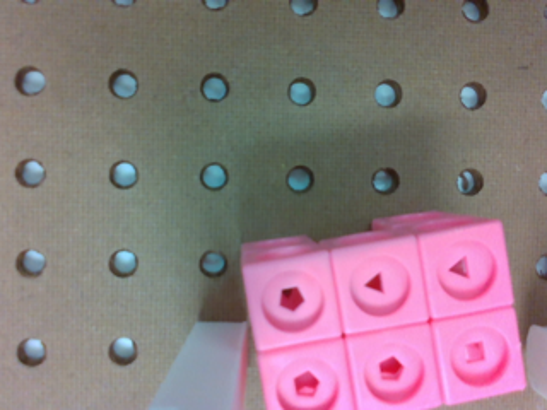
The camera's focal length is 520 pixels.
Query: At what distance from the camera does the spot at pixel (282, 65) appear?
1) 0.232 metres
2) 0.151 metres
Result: 2)
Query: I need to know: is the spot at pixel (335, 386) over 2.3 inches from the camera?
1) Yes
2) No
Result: 1)
